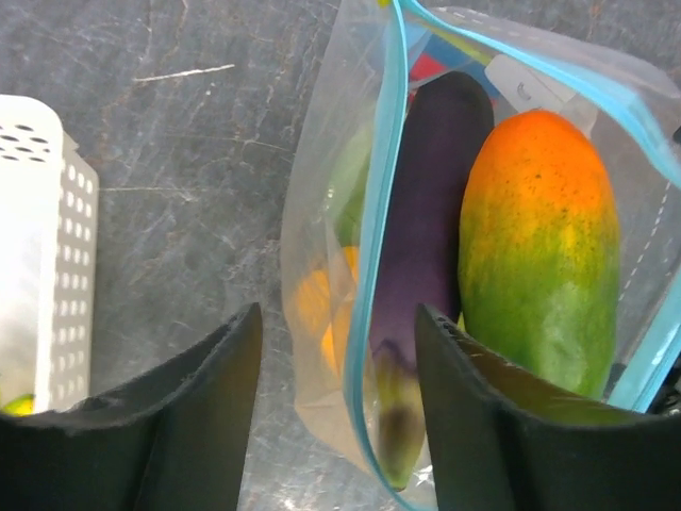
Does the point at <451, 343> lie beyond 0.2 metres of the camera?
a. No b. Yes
a. No
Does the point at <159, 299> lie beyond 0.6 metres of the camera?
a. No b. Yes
a. No
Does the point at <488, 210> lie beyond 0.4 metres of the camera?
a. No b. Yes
a. No
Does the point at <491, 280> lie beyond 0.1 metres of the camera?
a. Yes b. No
a. Yes
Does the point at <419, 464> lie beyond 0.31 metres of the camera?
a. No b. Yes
a. No
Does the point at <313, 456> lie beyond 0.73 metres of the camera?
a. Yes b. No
b. No
